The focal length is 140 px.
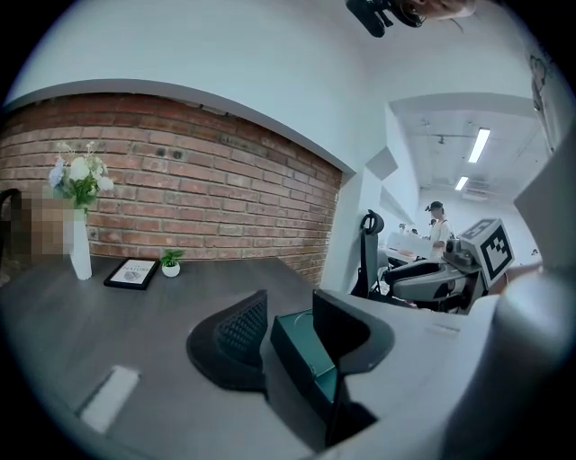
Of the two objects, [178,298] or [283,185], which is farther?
[283,185]

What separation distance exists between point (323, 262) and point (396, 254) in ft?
4.043

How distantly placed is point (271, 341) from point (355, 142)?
1.179 metres

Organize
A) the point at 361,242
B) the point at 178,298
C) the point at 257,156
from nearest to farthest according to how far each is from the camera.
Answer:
the point at 178,298
the point at 257,156
the point at 361,242

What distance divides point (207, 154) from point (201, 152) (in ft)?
0.093

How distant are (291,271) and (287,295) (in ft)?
0.618

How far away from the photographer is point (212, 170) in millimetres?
504

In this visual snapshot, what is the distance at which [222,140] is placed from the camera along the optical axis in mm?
494

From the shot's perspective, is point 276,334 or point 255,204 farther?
point 255,204

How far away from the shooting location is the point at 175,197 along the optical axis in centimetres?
43.8

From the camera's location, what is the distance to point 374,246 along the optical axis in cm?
97.6

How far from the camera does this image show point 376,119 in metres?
0.739

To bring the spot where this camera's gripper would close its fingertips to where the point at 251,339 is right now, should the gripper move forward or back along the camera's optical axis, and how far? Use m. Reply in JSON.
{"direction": "back", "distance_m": 0.038}

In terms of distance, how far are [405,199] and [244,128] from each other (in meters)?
2.804

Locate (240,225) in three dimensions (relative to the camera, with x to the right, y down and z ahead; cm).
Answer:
(-23.5, -1.2, 63.1)

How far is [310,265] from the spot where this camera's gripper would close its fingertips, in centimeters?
93.0

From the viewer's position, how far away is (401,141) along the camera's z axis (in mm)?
1664

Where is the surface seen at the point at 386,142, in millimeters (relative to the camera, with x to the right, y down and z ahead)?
(653, -578, 716)

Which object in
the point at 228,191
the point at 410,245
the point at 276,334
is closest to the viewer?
the point at 276,334

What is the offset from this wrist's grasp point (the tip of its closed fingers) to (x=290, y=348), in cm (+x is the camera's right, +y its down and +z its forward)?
(-0.7, 15.6, 8.0)

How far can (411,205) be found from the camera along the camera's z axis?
259.1cm

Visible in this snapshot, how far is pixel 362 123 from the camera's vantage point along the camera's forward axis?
32.92 inches

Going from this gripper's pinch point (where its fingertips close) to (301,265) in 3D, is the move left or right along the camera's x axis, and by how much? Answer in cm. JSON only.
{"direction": "right", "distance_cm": 7.1}

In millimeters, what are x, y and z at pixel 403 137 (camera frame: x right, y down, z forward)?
(2050, -1638, 1747)

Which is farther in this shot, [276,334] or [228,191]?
[228,191]

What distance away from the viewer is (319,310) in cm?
8.5

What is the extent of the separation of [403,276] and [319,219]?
2.588ft
